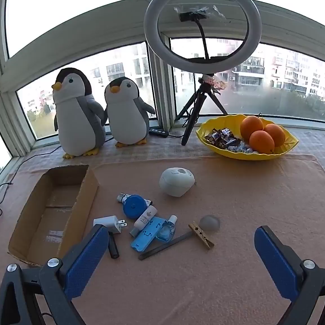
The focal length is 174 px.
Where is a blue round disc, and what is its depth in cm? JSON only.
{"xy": [134, 205], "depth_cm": 33.6}
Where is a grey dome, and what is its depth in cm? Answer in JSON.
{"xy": [209, 223], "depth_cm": 31.5}
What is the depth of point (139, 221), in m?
0.311
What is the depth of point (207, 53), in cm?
33.6
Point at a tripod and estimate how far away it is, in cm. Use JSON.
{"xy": [202, 31], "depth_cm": 29.6}
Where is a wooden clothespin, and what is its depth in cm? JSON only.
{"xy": [202, 235], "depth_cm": 28.7}
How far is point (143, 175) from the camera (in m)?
0.427
